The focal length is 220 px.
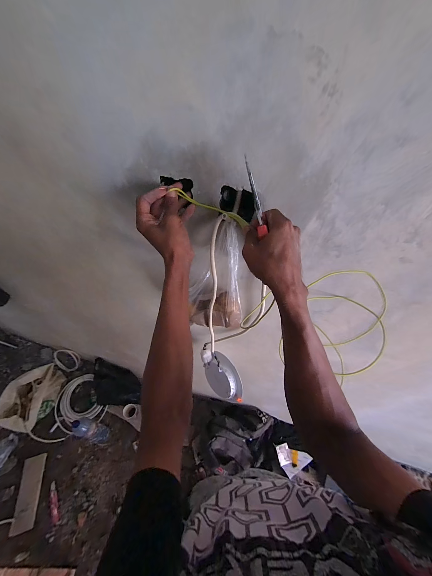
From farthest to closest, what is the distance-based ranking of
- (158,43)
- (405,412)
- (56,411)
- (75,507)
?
(56,411) → (75,507) → (405,412) → (158,43)

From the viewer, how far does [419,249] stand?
1.046 feet

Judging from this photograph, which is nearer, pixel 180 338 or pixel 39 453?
pixel 180 338

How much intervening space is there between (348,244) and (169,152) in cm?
31.6

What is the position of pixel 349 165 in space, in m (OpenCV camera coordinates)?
(0.168, -0.154, 0.272)

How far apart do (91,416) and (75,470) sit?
0.248 metres

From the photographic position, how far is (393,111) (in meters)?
0.226

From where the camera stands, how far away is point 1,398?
45.65 inches

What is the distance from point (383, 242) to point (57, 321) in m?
1.364

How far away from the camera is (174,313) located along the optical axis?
1.128 feet

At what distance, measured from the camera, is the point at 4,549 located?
940mm

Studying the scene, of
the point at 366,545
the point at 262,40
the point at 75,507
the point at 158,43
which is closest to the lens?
the point at 366,545

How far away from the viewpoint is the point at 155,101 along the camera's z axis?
0.288 m

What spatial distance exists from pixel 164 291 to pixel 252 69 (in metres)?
0.295

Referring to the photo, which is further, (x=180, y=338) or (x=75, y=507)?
(x=75, y=507)

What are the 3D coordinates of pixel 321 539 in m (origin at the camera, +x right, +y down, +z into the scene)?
(0.107, 0.253, 0.218)

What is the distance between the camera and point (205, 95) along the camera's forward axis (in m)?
0.264

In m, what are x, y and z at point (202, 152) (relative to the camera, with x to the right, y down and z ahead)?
(-0.020, -0.194, 0.311)

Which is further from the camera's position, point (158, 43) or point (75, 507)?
point (75, 507)

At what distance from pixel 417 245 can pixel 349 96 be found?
0.227 m

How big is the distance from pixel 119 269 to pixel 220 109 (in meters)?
0.436

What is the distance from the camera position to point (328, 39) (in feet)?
0.672

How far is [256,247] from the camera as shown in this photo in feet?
0.958
